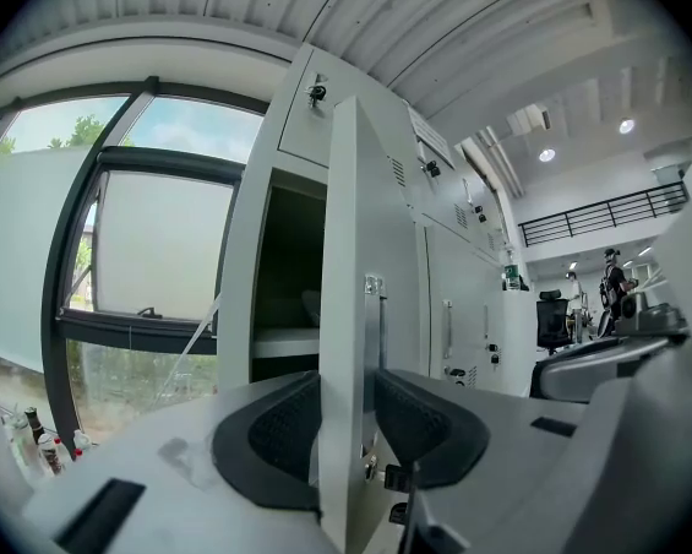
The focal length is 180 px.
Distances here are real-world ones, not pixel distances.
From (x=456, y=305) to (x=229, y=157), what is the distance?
1.26 meters

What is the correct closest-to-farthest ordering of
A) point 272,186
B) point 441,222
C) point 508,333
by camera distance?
point 272,186
point 441,222
point 508,333

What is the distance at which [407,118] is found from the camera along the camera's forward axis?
42.4 centimetres

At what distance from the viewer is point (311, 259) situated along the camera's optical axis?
1.837 feet

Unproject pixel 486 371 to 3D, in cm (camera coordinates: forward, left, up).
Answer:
(45.9, -44.2, -29.5)

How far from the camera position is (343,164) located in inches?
4.22

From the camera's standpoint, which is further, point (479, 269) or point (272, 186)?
point (479, 269)

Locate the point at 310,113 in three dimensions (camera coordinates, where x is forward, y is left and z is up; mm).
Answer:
(242, 57, 267)

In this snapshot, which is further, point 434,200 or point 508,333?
point 508,333

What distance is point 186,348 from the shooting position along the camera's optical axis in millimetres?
419

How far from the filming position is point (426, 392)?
6.4 cm

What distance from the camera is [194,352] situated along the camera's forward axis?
59.4cm

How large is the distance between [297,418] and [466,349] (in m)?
0.45

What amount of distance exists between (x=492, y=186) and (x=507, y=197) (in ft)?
1.95

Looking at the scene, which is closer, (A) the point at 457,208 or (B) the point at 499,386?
(A) the point at 457,208

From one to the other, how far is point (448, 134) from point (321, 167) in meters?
1.87

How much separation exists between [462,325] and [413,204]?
0.29m

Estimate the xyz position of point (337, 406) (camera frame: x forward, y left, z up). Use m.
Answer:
(0.082, 0.004, -0.066)

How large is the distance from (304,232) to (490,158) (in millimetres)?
5872

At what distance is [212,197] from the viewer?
0.81 meters

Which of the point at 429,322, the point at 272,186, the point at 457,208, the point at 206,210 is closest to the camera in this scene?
the point at 272,186

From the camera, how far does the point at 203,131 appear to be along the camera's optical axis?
0.78m

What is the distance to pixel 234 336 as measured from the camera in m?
0.15
